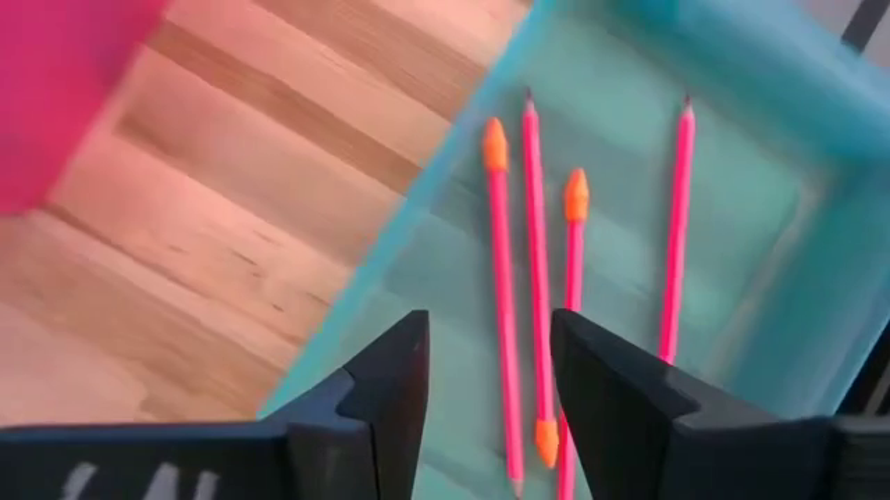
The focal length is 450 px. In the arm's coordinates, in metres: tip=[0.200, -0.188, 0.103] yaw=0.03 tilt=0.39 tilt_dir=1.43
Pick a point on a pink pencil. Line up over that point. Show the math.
Pink pencil: at (687, 117)
Where the gripper would land: (458, 293)
Gap right in the image ≈ 0.121 m
Gap up in the image ≈ 0.091 m
Image right, in the arm's axes = (cos(yaw), sin(yaw)) = (cos(0.03), sin(0.03)) = (1.000, 0.030)
Image up, in the arm's axes = (-sin(yaw), cos(yaw)) = (-0.030, 1.000)
Move = gap right × image right + gap up × image up = 0.121 × (1.000, 0.030) + 0.091 × (-0.030, 1.000) = (0.118, 0.095) m
New position = tip + move = (0.200, -0.188) + (0.118, 0.095) = (0.318, -0.093) m
Distance to move = √(0.118² + 0.095²) = 0.151 m
Lined up already (within 0.02 m)? 0.151 ≥ 0.02, so no
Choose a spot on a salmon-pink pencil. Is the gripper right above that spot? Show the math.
Salmon-pink pencil: at (545, 425)
Where the gripper would land: (458, 293)
Gap right in the image ≈ 0.044 m
Gap up in the image ≈ -0.066 m
Image right, in the arm's axes = (cos(yaw), sin(yaw)) = (cos(0.03), sin(0.03)) = (1.000, 0.030)
Image up, in the arm's axes = (-sin(yaw), cos(yaw)) = (-0.030, 1.000)
Move = gap right × image right + gap up × image up = 0.044 × (1.000, 0.030) + (-0.066) × (-0.030, 1.000) = (0.046, -0.065) m
New position = tip + move = (0.200, -0.188) + (0.046, -0.065) = (0.246, -0.253) m
Distance to move = √(0.046² + (-0.065)²) = 0.080 m
Lined up (within 0.02 m)? 0.080 ≥ 0.02, so no
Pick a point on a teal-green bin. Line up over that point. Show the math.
Teal-green bin: at (786, 290)
Where the gripper would land: (458, 293)
Gap right in the image ≈ 0.175 m
Gap up in the image ≈ 0.000 m
Image right, in the arm's axes = (cos(yaw), sin(yaw)) = (cos(0.03), sin(0.03)) = (1.000, 0.030)
Image up, in the arm's axes = (-sin(yaw), cos(yaw)) = (-0.030, 1.000)
Move = gap right × image right + gap up × image up = 0.175 × (1.000, 0.030) + 0.000 × (-0.030, 1.000) = (0.175, 0.005) m
New position = tip + move = (0.200, -0.188) + (0.175, 0.005) = (0.375, -0.183) m
Distance to move = √(0.175² + 0.005²) = 0.175 m
Lined up already (within 0.02 m)? 0.175 ≥ 0.02, so no
